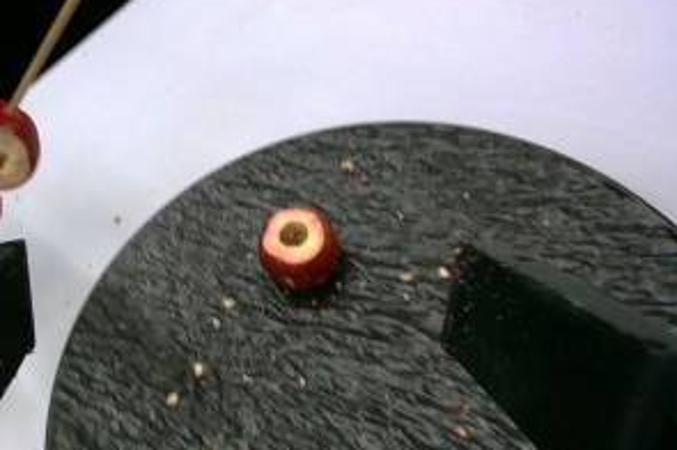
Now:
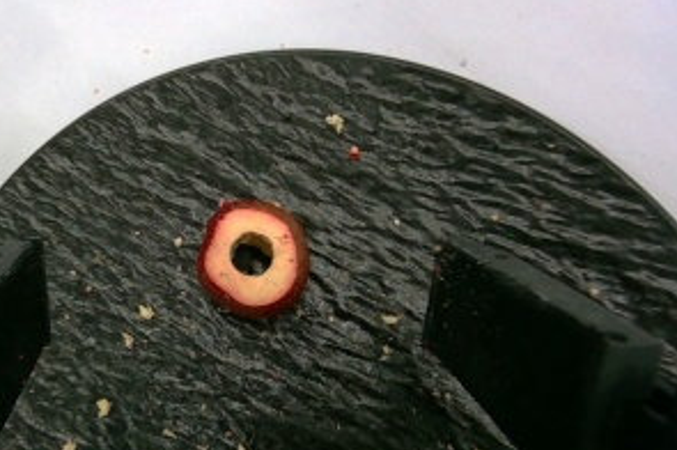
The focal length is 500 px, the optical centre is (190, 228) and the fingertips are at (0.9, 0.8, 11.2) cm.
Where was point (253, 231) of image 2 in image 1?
[294, 220]
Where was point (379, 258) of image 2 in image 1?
[395, 256]
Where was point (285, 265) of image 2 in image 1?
[316, 236]
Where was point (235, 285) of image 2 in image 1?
[282, 253]
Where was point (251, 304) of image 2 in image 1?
[292, 263]
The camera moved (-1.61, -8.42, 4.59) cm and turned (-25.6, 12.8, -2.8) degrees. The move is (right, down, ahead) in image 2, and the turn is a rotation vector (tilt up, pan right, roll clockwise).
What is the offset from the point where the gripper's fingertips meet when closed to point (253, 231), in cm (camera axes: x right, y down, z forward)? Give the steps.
Same point in image 1: (294, 220)
Lens distortion: small
Without the rotation = (294, 220) rotated by (25.6, -12.8, 2.8) degrees = (190, -16)
Parallax in y = -16 - 231 = -247 px
Pixels from centre = -16 - 228 = -244 px
Depth = (focal length * move down - pixels from centre * move ahead) / parallax = (500 * (-8.42) - (-244) * 4.59) / (-247) = (-4210 - (-1119.96)) / (-247) = -3090.04 / (-247) = 12.5 cm
Right of the camera = (x - centre x) * depth / focal length = (253 - 190) * 12.5 / 500 = 1.6 cm
Down from the camera = (y - centre y) * depth / focal length = (231 - 228) * 12.5 / 500 = 0.1 cm
From the fingertips = (right, down, depth) - fingertips = (1.6, 0.1, 12.5) - (0.9, 0.8, 11.2) = (0.7, -0.7, 1.3) cm
Between the fingers? maybe
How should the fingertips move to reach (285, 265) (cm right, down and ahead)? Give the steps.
Same point in image 1: (316, 236)
Lens distortion: small
Without the rotation = (316, 236) rotated by (25.6, -12.8, 2.8) degrees = (212, 5)
Parallax in y = 5 - 265 = -260 px
Pixels from centre = 5 - 228 = -223 px
Depth = (focal length * move down - pixels from centre * move ahead) / parallax = (500 * (-8.42) - (-223) * 4.59) / (-260) = (-4210 - (-1023.57)) / (-260) = -3186.43 / (-260) = 12.3 cm
Right of the camera = (x - centre x) * depth / focal length = (285 - 190) * 12.3 / 500 = 2.3 cm
Down from the camera = (y - centre y) * depth / focal length = (265 - 228) * 12.3 / 500 = 0.9 cm
From the fingertips = (right, down, depth) - fingertips = (2.3, 0.9, 12.3) - (0.9, 0.8, 11.2) = (1.4, 0.1, 1.1) cm
Between the fingers? maybe
